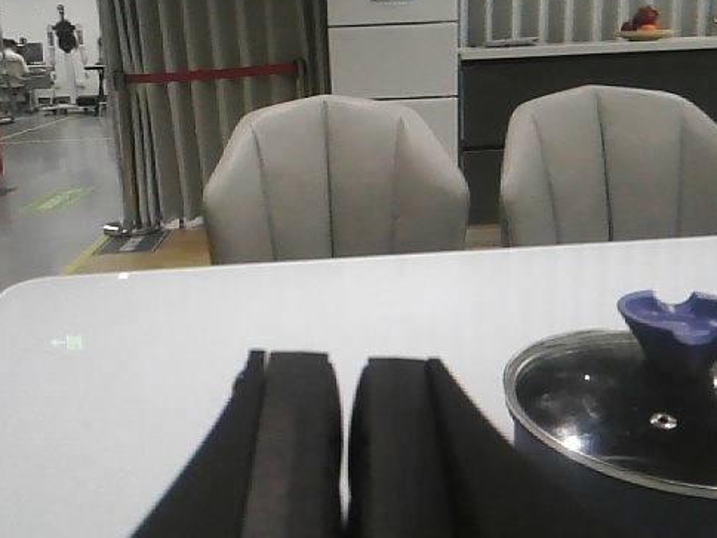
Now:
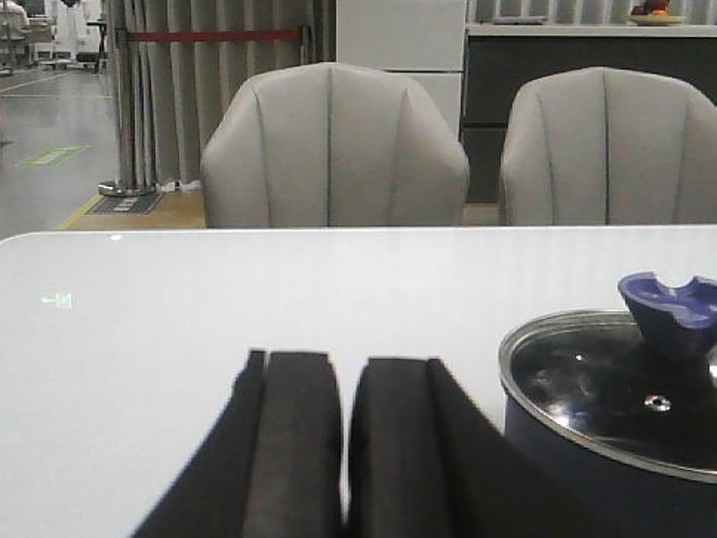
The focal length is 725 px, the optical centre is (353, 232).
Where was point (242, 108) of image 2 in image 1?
[240, 144]
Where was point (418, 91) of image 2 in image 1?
[413, 118]
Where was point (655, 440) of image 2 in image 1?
[663, 459]
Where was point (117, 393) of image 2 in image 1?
[128, 437]
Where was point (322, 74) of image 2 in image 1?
[317, 107]
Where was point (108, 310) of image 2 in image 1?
[116, 353]
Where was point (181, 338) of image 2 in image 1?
[189, 378]
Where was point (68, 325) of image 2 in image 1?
[77, 370]
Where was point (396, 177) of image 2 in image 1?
[396, 204]
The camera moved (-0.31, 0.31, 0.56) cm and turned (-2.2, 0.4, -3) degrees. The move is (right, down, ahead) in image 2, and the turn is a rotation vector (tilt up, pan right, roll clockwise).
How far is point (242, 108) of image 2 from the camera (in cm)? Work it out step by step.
Match in image 1: (240, 144)
Lens distortion: small
Corrected for the turn = (240, 144) rotated by (2.2, -0.4, 3) degrees = (240, 110)
Parallax in x = 240 − 242 = -2 px, too small to triangulate
Depth by eye ≈ 129.1 cm
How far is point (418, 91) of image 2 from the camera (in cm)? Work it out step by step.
Match in image 1: (413, 118)
Lens distortion: small
Corrected for the turn = (413, 118) rotated by (2.2, -0.4, 3) degrees = (415, 93)
Parallax in x = 415 − 418 = -3 px, too small to triangulate
Depth by eye ≈ 135.8 cm
